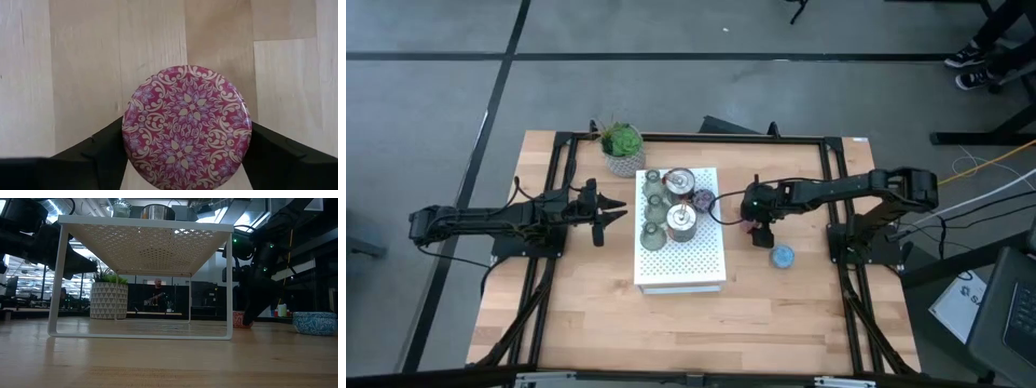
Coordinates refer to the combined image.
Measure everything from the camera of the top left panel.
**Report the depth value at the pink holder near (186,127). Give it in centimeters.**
8.1 cm.

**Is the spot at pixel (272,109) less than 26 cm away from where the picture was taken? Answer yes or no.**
Yes.

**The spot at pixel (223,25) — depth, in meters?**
0.124 m.

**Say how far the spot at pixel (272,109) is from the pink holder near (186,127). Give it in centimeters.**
8.0 cm.

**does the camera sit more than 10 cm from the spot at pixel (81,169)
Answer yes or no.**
No.

